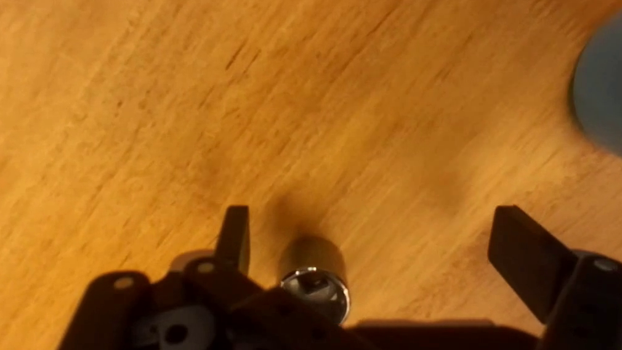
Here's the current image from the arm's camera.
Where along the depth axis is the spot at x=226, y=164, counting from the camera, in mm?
174 millimeters.
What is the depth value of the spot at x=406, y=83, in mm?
166 millimeters.
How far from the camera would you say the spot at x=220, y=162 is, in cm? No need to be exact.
17 centimeters.
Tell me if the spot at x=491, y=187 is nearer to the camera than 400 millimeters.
Yes.
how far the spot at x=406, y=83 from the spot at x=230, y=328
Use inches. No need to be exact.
4 inches.
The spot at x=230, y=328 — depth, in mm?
96 millimeters.
